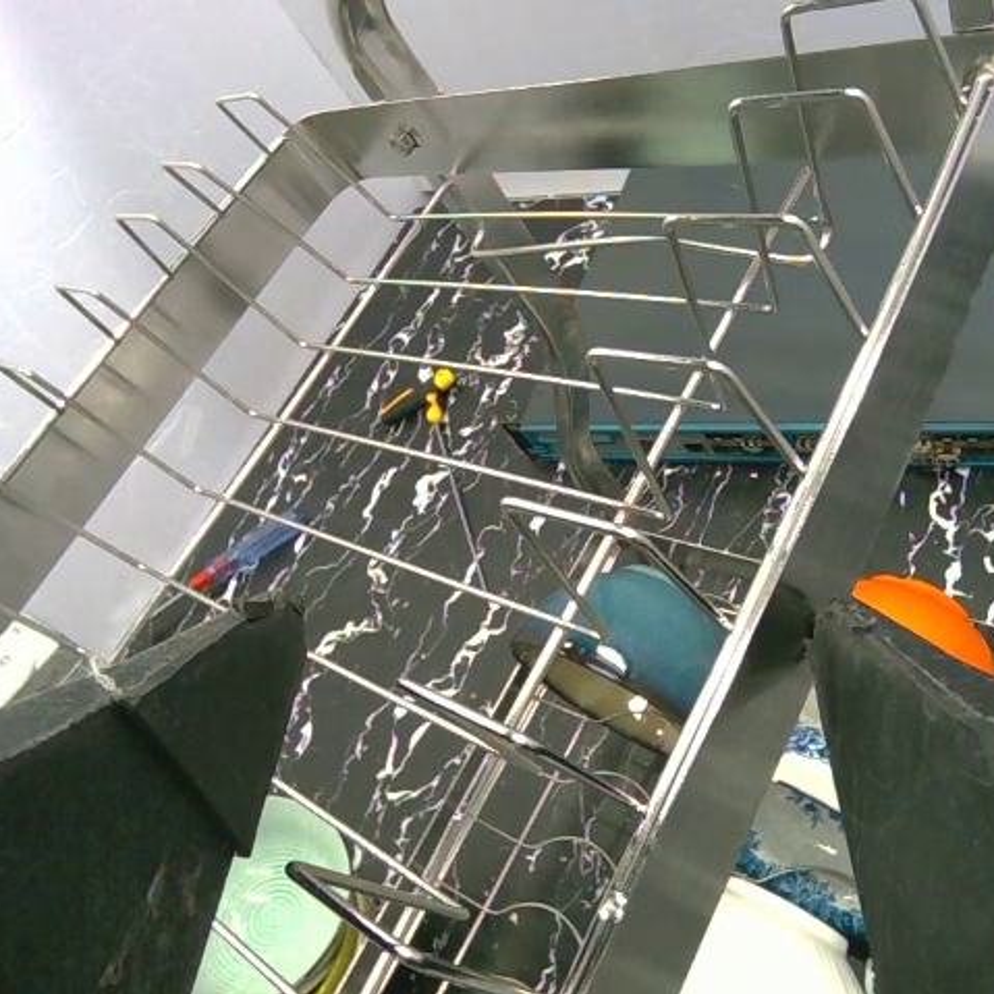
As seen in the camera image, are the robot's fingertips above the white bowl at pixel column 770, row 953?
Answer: Yes.
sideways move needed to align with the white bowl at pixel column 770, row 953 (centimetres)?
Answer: Right 7.0 cm.
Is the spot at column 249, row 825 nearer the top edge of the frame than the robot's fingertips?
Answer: No.
